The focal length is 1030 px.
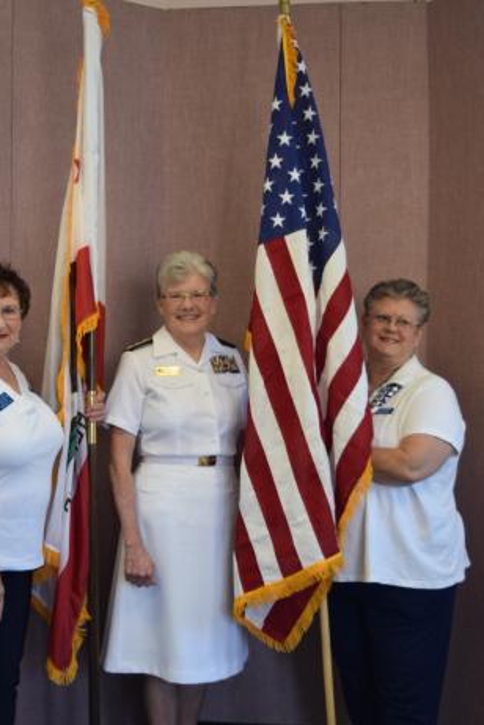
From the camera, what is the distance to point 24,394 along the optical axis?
9.60 ft

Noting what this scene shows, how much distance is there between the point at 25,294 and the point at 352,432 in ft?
3.41

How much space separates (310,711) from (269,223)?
1823 millimetres

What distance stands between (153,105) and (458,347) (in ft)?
4.65

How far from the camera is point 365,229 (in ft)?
12.4

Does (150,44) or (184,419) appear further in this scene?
(150,44)

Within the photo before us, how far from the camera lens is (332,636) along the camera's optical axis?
10.8ft

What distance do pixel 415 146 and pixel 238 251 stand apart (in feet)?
2.43

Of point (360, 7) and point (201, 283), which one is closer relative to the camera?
point (201, 283)

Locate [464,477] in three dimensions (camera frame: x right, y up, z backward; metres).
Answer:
(0.78, -0.41, -3.64)

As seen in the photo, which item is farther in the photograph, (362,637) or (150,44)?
(150,44)

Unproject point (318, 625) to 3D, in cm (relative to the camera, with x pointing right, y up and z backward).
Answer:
(28, -95, -371)

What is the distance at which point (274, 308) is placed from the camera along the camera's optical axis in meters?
3.16

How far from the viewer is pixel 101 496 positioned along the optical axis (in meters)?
3.67

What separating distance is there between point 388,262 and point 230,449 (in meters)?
1.02

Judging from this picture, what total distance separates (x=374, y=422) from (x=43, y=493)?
3.34 ft

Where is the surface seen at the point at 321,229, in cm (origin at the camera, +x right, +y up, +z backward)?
(25, 41, -327)

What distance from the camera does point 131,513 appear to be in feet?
10.1

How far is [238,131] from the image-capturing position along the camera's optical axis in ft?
12.6

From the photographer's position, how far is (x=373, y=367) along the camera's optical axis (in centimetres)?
332

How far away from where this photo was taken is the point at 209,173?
385 centimetres
